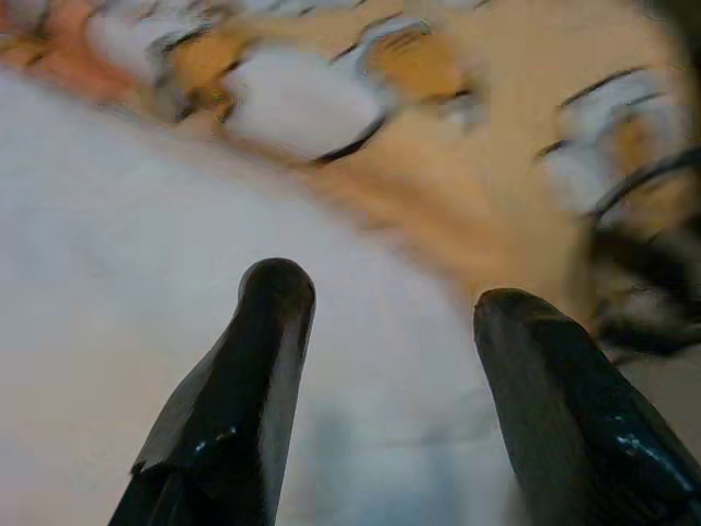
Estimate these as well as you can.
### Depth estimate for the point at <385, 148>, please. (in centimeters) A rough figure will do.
28 centimeters.

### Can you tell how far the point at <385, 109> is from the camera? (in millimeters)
293 millimeters.

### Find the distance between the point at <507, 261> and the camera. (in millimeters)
257 millimeters.

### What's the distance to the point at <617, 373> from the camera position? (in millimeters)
67 millimeters.

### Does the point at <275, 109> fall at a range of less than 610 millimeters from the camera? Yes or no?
Yes.

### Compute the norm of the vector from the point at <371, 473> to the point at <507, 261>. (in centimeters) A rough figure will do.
14 centimeters.

